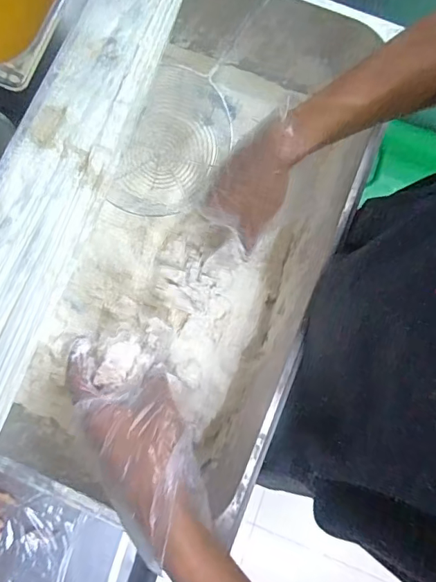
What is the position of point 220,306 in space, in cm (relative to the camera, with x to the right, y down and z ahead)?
(0.0, 1.5, 48.8)

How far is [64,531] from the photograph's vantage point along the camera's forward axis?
48.2 cm

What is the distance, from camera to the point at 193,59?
569mm

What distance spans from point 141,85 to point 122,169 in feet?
0.485

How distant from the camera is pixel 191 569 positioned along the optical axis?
0.306 meters

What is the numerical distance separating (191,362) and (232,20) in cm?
38.8

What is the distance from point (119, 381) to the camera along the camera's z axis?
0.381 m

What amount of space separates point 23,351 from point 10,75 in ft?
0.878

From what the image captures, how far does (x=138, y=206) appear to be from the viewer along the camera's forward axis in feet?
1.772

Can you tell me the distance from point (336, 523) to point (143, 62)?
1.429 feet

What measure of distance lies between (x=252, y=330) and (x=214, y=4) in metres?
0.366

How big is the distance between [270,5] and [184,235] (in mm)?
265

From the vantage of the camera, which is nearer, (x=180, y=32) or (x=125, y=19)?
(x=125, y=19)

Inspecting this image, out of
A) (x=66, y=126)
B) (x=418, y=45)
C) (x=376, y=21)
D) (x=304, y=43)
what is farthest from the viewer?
(x=304, y=43)

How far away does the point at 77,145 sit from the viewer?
40.4 cm

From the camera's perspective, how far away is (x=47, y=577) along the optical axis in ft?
1.536

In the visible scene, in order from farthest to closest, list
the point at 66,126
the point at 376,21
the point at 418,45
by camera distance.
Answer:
1. the point at 376,21
2. the point at 66,126
3. the point at 418,45

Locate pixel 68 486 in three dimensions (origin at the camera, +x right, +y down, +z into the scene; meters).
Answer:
(-0.124, 0.159, 0.377)

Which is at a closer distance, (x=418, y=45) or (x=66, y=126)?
(x=418, y=45)

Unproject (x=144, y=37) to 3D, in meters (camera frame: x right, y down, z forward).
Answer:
(-0.073, -0.250, 0.423)

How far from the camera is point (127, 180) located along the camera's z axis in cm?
54.6

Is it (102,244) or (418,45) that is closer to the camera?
(418,45)

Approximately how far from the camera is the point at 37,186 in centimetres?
39.9
